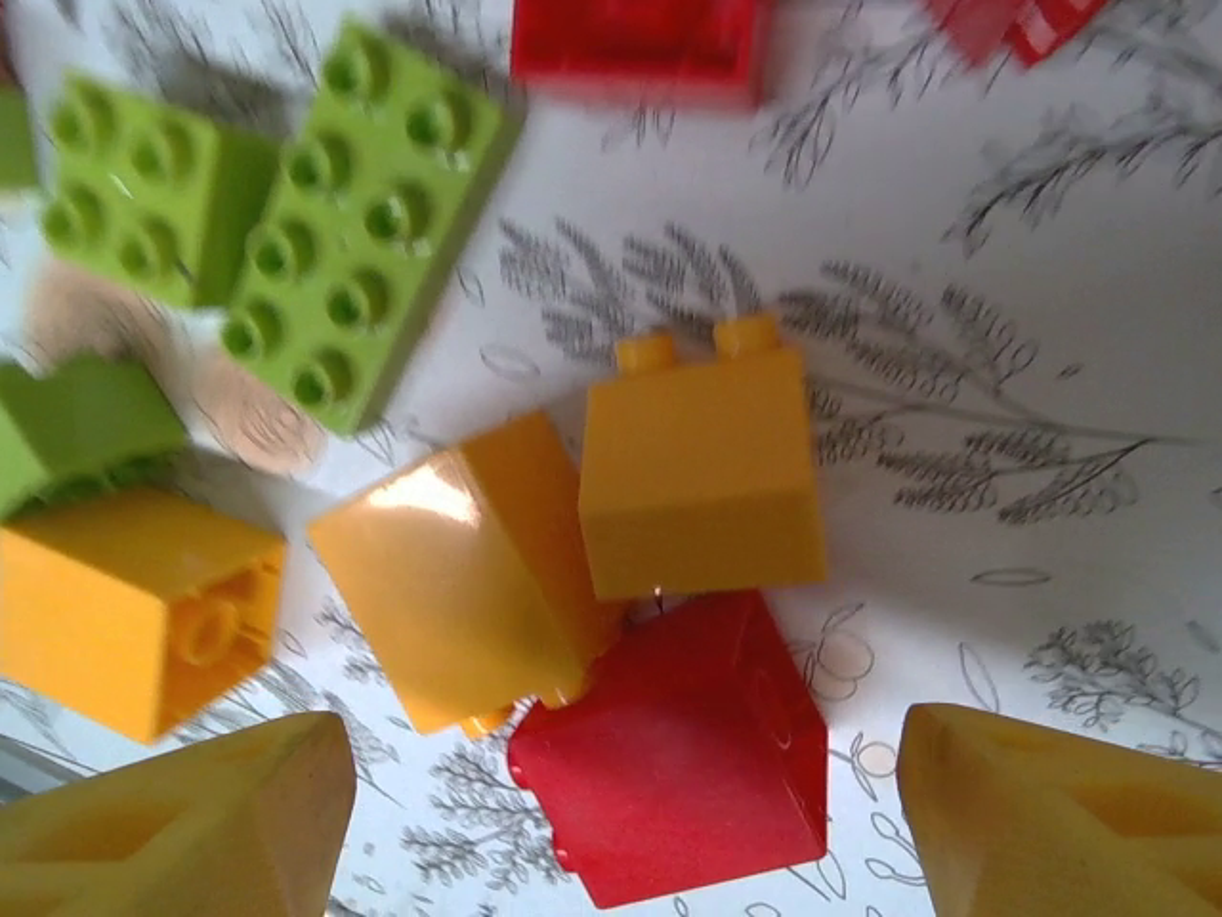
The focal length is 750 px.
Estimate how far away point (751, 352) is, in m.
0.110
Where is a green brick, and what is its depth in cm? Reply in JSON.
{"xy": [90, 428], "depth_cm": 13.7}
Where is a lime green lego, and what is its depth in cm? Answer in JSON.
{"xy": [392, 167], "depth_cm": 12.0}
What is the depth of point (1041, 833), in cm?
6.4
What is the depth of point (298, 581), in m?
0.156
